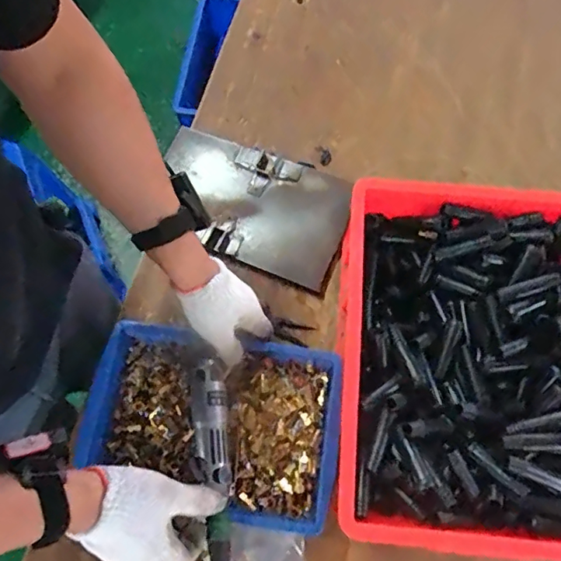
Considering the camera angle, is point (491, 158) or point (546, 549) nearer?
point (546, 549)

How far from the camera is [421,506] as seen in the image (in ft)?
1.792

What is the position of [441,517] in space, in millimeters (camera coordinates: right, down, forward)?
(166, 245, 530)

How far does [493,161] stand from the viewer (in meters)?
0.833

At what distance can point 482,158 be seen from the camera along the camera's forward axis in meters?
0.824

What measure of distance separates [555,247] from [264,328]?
0.373 metres

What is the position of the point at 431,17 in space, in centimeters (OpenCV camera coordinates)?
(27.2, -47.3, 92.4)

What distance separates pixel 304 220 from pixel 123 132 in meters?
0.328

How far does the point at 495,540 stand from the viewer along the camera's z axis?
1.676ft

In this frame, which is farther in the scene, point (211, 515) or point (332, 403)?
point (332, 403)

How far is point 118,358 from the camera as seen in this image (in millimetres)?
671

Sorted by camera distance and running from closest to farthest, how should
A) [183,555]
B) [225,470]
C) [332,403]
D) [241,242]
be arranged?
[183,555] → [225,470] → [332,403] → [241,242]

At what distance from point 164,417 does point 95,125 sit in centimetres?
35.1

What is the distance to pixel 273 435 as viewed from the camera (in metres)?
0.608

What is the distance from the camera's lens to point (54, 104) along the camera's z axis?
0.484m

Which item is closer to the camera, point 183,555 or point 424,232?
point 183,555

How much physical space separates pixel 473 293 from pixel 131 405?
0.456m

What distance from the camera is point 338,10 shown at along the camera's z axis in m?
0.908

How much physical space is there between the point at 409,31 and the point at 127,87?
622mm

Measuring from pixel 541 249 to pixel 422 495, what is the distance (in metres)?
0.330

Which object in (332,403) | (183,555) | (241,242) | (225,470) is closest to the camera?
(183,555)

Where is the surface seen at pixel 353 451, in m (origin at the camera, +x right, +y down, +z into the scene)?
(0.078, 0.182, 0.546)

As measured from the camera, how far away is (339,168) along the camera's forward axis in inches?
31.57
